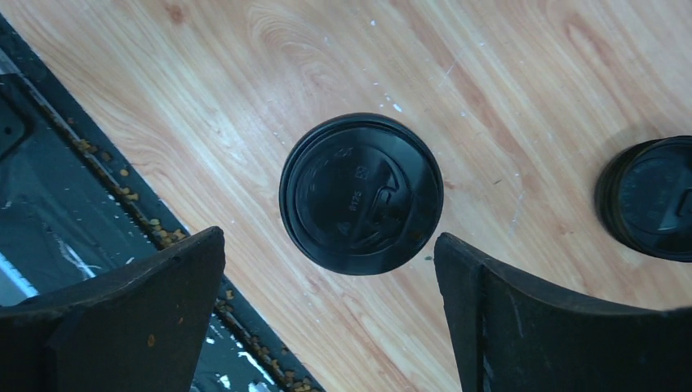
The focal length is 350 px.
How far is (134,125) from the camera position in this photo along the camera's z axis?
30.1 centimetres

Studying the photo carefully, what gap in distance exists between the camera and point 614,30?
0.274 metres

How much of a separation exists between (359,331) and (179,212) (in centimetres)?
19.5

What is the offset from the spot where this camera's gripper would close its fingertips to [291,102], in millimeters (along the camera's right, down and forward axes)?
(-37, -94, 144)

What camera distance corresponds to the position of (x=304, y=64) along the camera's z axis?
0.288 meters

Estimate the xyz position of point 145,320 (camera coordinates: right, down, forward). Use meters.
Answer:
(-0.051, 0.033, 0.090)

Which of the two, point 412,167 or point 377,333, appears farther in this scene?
point 377,333

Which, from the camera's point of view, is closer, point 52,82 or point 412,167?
point 412,167

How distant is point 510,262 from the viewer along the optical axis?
30.6cm

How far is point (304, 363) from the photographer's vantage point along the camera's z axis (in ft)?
1.077

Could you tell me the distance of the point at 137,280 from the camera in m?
0.089

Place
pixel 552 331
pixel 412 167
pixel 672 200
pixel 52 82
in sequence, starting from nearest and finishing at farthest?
pixel 552 331
pixel 412 167
pixel 672 200
pixel 52 82

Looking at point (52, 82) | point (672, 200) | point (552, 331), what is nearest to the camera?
point (552, 331)

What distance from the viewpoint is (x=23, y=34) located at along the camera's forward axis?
0.293 meters

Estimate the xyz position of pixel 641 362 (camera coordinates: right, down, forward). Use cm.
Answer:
(4.2, 2.4, 4.9)

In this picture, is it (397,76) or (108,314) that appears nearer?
(108,314)

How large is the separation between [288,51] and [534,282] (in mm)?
259

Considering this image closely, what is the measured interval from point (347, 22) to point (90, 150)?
25.7cm

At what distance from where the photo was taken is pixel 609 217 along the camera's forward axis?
27.0 centimetres

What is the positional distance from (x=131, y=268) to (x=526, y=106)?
297mm

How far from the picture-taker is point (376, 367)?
12.85 inches

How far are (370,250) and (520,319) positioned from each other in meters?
0.100

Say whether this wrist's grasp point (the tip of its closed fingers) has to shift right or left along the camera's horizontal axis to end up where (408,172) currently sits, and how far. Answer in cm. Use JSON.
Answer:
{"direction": "right", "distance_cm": 3.7}

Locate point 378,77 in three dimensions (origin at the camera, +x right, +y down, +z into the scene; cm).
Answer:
(2.9, -9.5, 28.7)

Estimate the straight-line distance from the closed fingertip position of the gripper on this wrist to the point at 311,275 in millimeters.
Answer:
176

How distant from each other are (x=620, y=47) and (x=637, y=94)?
0.040 metres

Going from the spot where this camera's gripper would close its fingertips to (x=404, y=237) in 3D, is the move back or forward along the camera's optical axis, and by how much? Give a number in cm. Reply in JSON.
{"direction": "forward", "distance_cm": 2.3}
